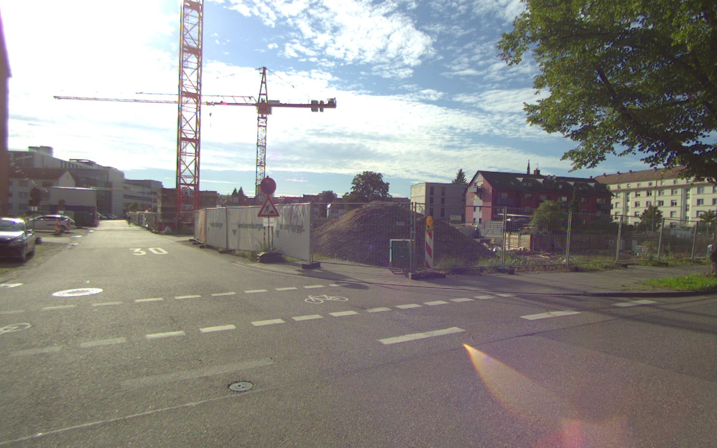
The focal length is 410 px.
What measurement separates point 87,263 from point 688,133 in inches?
776

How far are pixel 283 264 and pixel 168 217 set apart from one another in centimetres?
3106

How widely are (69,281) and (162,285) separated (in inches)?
93.1

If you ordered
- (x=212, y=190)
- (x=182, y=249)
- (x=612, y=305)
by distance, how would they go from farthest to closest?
(x=212, y=190), (x=182, y=249), (x=612, y=305)

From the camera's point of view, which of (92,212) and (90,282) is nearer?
(90,282)

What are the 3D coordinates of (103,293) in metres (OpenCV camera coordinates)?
(-5.13, 1.35, 8.07)

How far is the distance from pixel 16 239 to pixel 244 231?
7698mm

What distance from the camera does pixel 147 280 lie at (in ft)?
31.4

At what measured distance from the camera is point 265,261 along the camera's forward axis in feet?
45.7

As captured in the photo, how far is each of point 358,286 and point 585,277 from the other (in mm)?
7163

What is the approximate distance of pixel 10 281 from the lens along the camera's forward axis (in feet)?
31.3

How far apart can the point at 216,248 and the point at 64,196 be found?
63.5 meters

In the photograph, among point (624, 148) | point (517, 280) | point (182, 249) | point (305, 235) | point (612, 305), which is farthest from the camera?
point (182, 249)

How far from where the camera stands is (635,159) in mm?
14904

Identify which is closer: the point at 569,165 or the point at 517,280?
the point at 517,280

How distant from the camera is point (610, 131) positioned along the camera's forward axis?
1686 cm

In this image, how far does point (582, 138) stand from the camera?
16.0 metres

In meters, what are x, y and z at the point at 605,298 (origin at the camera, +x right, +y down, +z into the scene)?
(5.45, 1.59, 9.09)

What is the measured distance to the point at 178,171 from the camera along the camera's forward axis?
1613 inches

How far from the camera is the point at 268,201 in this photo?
14551 mm

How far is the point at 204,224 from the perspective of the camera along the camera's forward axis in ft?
67.9

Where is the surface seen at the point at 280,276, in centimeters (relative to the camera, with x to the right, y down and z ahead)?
(-208, 133, 1074)

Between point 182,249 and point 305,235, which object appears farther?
point 182,249
